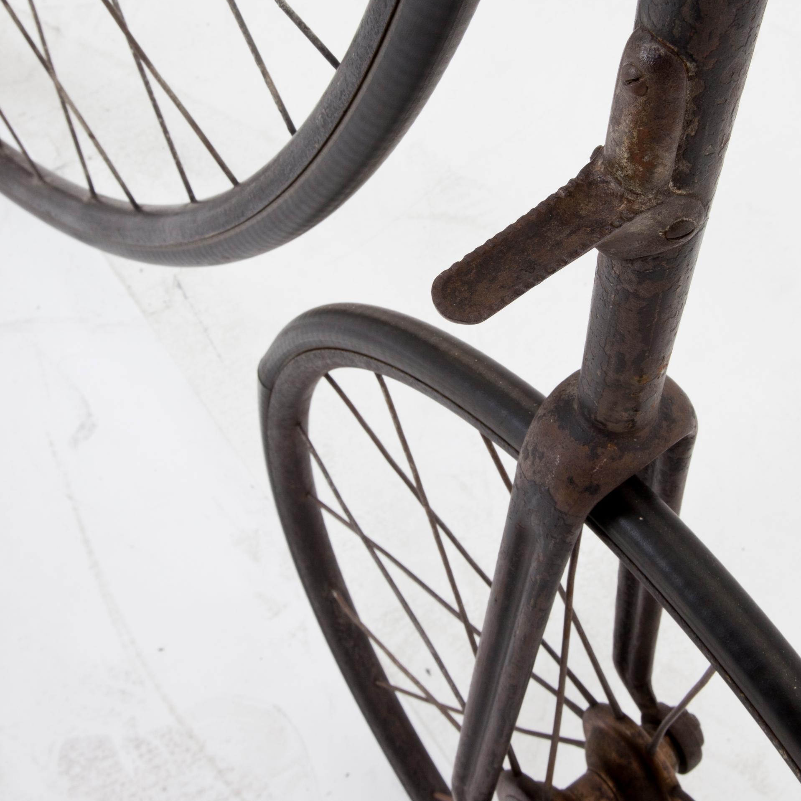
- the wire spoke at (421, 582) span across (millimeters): 2
